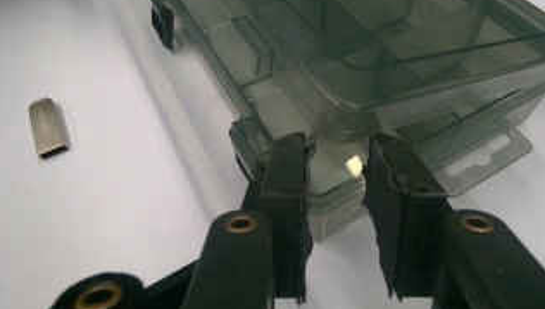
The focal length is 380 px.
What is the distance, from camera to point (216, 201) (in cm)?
16.5

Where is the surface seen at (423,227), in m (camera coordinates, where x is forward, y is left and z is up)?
(0.074, -0.031, -0.015)

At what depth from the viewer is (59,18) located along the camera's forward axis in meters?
0.250

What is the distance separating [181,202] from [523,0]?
0.180 m

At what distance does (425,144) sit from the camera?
11.5cm

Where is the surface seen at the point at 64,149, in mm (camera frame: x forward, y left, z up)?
(187, 98, 3)

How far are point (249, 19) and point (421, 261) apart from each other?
0.133 m

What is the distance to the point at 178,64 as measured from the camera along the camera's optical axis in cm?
21.7

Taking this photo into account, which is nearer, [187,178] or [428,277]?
[428,277]

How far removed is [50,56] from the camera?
22.8 cm

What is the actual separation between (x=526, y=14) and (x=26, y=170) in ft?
0.780

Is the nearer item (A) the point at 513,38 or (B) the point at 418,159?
(B) the point at 418,159

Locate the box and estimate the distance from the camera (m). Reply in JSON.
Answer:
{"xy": [373, 18], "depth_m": 0.206}

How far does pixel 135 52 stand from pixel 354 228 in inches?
6.39

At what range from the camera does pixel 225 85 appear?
0.513ft

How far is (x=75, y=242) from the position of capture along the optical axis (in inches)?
6.30

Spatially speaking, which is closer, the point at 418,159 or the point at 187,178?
the point at 418,159

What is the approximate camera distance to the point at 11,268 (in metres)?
0.156
